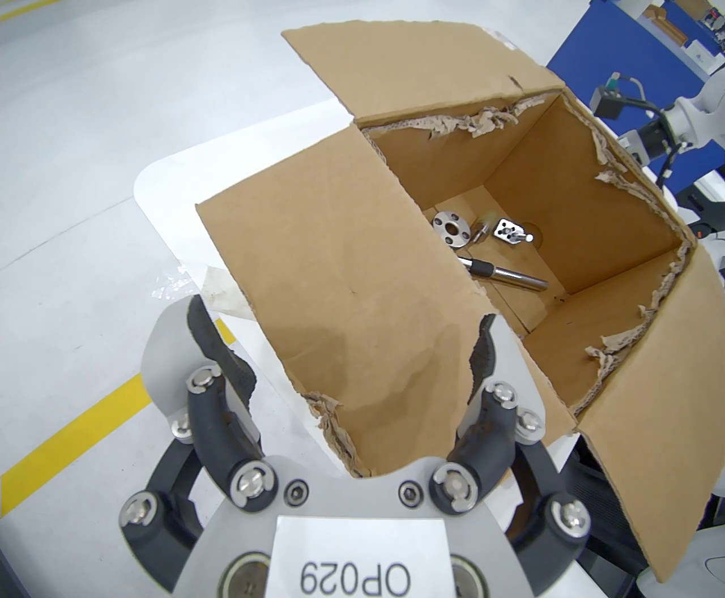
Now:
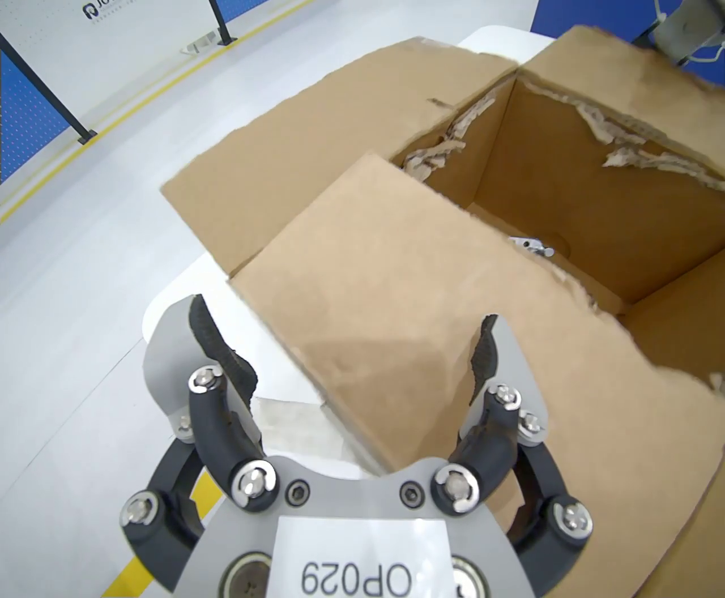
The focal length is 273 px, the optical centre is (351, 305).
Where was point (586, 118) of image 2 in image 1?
[595, 141]
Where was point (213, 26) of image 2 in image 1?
out of view
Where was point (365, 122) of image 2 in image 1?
[458, 68]
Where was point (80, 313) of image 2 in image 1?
out of view
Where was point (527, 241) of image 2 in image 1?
[513, 227]
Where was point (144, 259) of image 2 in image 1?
[85, 143]
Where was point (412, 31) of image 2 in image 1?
hidden
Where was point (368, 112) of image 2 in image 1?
[460, 62]
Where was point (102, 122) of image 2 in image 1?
out of view
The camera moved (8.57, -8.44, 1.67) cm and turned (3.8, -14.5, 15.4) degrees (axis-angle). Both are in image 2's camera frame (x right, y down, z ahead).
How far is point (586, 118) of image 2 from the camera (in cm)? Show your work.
Same point in image 1: (595, 141)
Lens distortion: too large to triangulate
Estimated depth ≈ 19.7 cm
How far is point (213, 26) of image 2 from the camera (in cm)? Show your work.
Same point in image 1: out of view, so can't triangulate
Estimated depth ≈ 208.6 cm
